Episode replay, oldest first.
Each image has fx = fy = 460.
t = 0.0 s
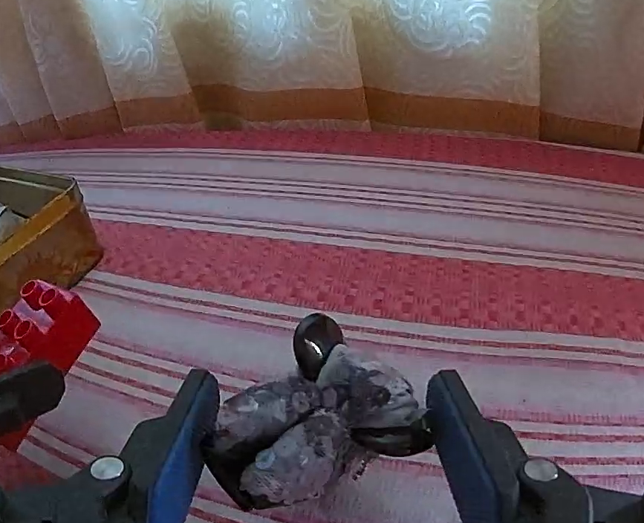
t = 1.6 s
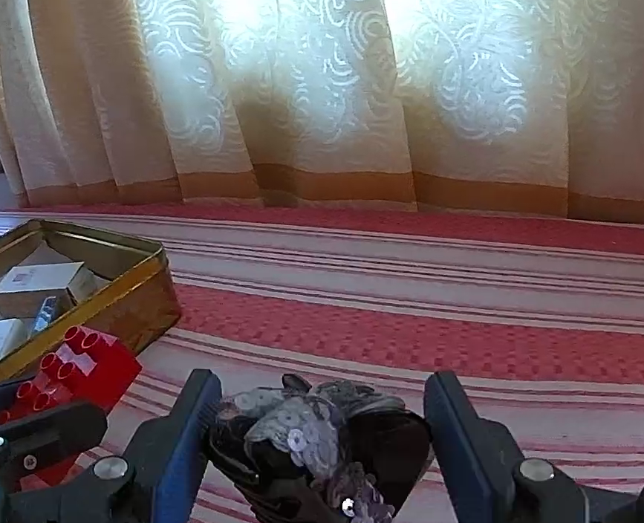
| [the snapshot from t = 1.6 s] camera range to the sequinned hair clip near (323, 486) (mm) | 90 |
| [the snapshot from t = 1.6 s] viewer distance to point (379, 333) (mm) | 277 |
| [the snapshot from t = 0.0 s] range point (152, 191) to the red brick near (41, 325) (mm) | 211 |
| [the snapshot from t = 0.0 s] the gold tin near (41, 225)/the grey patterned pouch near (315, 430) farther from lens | gold tin |
